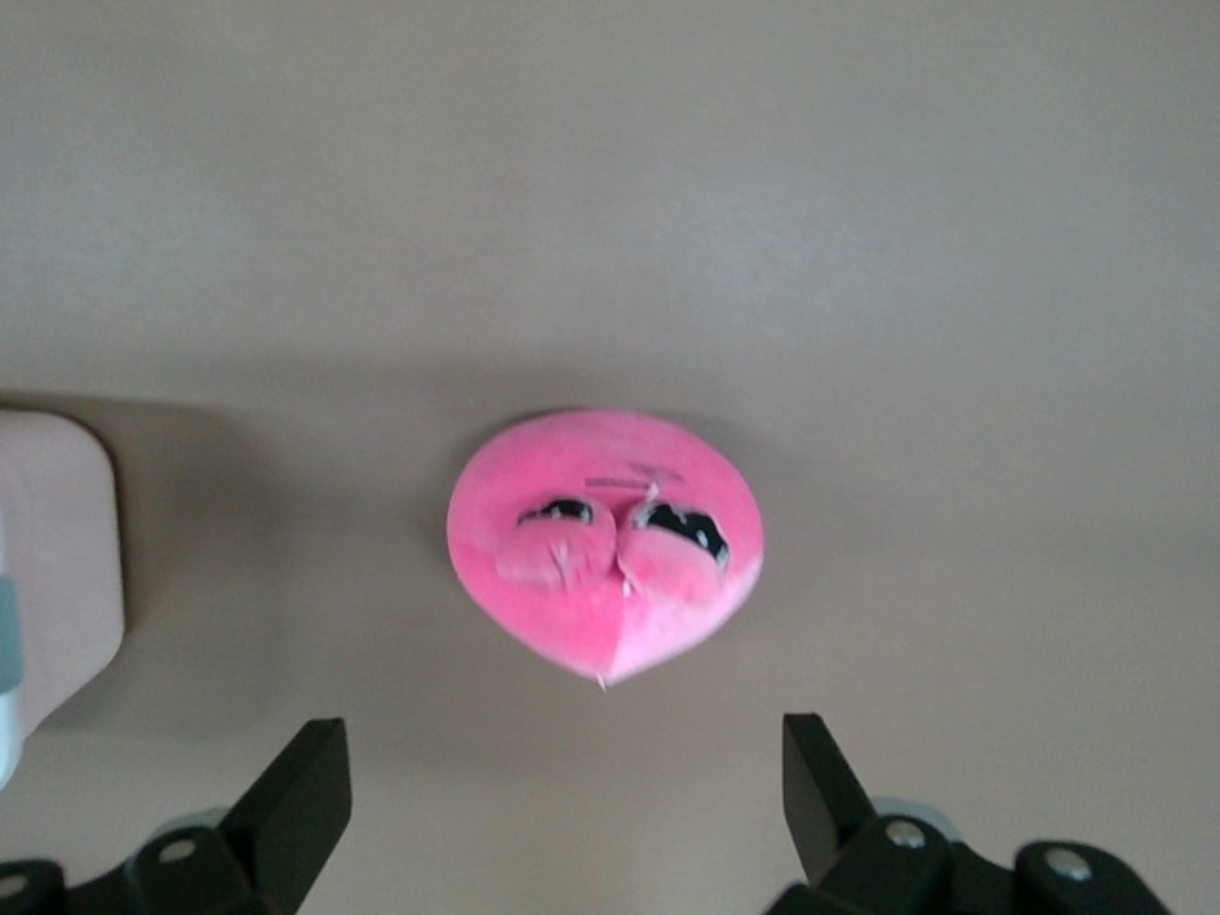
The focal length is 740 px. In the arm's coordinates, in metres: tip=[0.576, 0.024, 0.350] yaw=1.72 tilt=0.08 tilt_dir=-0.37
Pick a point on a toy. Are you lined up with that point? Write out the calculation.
Toy: at (609, 553)
Spot straight below the gripper: (603, 517)
Error right in the picture ~ 0.003 m
Error up in the picture ~ -0.015 m
Picture right, in the arm's axes = (cos(yaw), sin(yaw)) = (cos(1.72), sin(1.72)) = (-0.149, 0.989)
Picture up, in the arm's axes = (-sin(yaw), cos(yaw)) = (-0.989, -0.149)
Move = error right * picture right + error up * picture up = 0.003 * (-0.149, 0.989) + (-0.015) * (-0.989, -0.149) = (0.014, 0.005) m
New position = tip + move = (0.576, 0.024) + (0.014, 0.005) = (0.590, 0.029) m
Length of the move = sqrt(0.014**2 + 0.005**2) = 0.015 m
Lined up (within 0.02 m)? 0.015 < 0.02, so yes
